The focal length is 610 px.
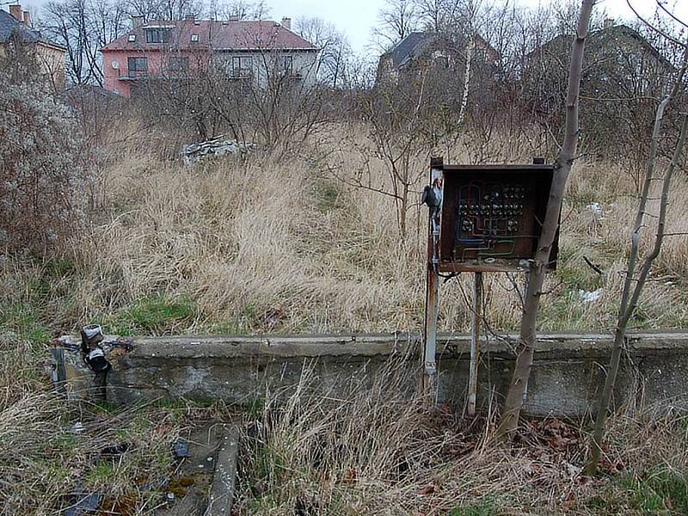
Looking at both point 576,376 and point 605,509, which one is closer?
point 605,509

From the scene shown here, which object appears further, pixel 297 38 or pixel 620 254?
pixel 297 38

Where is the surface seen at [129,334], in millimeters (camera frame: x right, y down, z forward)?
(-1255, 450, 3586)

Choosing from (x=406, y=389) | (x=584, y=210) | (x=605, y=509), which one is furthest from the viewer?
(x=584, y=210)

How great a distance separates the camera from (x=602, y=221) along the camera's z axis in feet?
20.5

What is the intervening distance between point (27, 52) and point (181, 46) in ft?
21.3

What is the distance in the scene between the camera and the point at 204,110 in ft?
32.8

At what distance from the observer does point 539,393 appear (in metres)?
3.22

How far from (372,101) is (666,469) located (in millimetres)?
4901

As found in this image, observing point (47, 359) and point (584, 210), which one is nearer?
point (47, 359)

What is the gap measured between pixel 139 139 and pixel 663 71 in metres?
7.50

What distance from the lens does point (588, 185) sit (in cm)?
780

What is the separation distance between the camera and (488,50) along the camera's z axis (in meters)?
13.2

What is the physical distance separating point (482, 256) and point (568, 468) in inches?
40.6

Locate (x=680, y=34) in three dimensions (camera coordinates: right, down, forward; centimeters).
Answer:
(423, -281, 771)

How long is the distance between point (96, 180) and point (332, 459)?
14.5 ft

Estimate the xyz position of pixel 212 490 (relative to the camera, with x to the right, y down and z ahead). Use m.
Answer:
(-0.53, 0.93, 2.46)

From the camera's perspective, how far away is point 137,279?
436 cm

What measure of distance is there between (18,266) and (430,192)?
3300 millimetres

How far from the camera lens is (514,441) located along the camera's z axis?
9.72 ft

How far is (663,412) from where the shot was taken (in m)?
3.15

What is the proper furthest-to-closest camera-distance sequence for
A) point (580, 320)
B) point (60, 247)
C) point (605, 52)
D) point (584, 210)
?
point (605, 52) → point (584, 210) → point (60, 247) → point (580, 320)

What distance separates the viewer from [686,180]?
732 cm
